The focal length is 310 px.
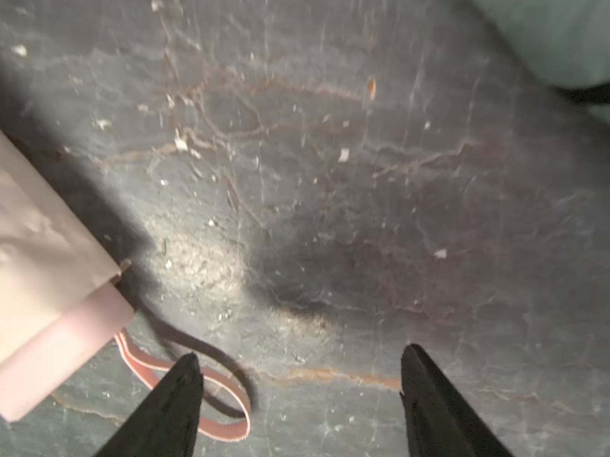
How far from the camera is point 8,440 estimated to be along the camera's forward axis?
0.501 feet

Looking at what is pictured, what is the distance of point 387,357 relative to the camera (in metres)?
0.135

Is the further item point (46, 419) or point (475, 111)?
point (46, 419)

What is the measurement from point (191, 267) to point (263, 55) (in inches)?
3.31

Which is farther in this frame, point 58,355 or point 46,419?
point 46,419

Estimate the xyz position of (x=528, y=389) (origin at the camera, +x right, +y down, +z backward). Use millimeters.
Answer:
(93, 62, -136)

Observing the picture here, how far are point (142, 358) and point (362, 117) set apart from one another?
134 millimetres

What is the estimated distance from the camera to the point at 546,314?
128mm

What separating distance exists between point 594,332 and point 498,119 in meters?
0.089

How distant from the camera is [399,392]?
138mm

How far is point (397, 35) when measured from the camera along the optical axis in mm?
108

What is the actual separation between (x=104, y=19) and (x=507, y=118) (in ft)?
0.509

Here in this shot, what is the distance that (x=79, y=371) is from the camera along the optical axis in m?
0.143

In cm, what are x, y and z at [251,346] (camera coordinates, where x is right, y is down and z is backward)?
(-2.3, 4.7, -13.7)

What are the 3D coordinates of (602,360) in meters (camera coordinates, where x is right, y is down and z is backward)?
(0.120, 0.049, -0.132)

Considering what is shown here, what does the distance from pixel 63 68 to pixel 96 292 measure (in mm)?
83

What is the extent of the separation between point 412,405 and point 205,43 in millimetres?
132

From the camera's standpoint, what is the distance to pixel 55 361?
0.107 metres

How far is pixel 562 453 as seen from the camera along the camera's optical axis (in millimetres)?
141

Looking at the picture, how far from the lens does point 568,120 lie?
0.112 m
